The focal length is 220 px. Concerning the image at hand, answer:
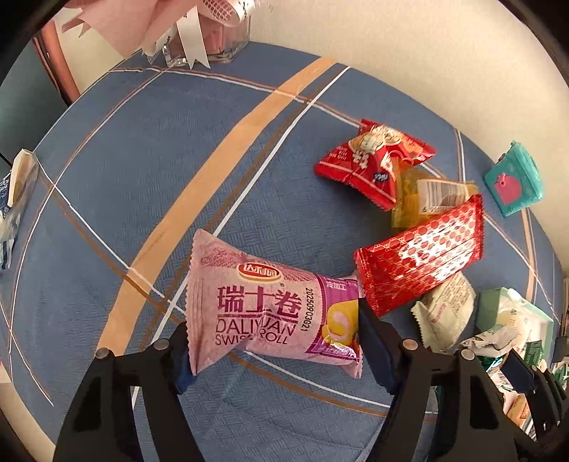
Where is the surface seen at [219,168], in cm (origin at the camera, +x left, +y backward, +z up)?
(5.0, -16.0, 6.0)

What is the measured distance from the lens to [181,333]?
3.07 inches

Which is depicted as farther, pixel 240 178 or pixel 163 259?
pixel 240 178

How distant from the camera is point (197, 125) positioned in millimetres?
173

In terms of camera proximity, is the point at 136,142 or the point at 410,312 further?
the point at 136,142

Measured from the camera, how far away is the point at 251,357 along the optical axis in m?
0.124

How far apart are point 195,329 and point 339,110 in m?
0.231

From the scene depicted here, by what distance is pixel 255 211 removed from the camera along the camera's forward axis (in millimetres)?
152

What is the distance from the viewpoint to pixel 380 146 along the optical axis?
0.423 ft

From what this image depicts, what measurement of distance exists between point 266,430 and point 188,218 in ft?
0.528

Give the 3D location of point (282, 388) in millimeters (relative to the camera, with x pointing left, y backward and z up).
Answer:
(0, -119, -93)

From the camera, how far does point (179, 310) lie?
0.127 m

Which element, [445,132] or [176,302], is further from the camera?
[445,132]

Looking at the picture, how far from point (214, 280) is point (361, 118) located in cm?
21.7

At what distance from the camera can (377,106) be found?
0.208 m

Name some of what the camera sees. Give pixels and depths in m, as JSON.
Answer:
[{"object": "pink Swiss roll packet", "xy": [270, 302], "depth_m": 0.081}]

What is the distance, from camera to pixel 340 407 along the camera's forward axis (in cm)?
11.7

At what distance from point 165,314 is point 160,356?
0.229ft
